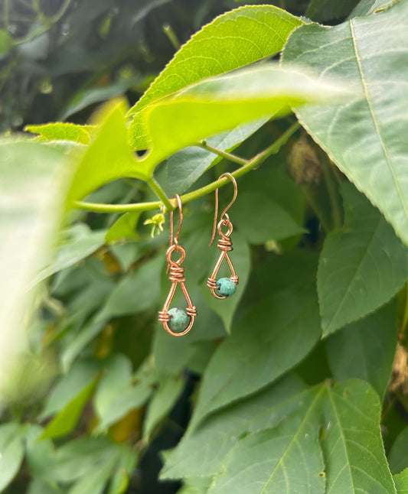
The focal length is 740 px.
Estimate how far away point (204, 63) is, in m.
0.220
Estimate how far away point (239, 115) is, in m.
0.151
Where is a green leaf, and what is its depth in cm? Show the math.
Pixel: (229, 105)
Edge pixels: (131, 128), (337, 84)
Size in the image = sqrt((337 - 131)^2 + (128 - 84)^2) = 211 px
True size: about 4.4 cm
Distance = focal length * true size / size in the image = 740 * 4.4 / 211 = 15.4 cm
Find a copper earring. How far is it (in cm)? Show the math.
Pixel: (177, 277)
Edge pixels: (175, 196), (177, 335)
Size in the image = sqrt((177 - 175)^2 + (335 - 196)^2) = 139 px
True size: about 4.5 cm
Distance = focal length * true size / size in the image = 740 * 4.5 / 139 = 24.0 cm
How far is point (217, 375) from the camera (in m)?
0.294
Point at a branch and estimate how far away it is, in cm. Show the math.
Pixel: (199, 191)
Edge pixels: (78, 208), (298, 127)
Size in the image = sqrt((298 - 78)^2 + (208 - 127)^2) = 234 px
True size: about 7.3 cm
Distance = focal length * true size / size in the image = 740 * 7.3 / 234 = 23.1 cm
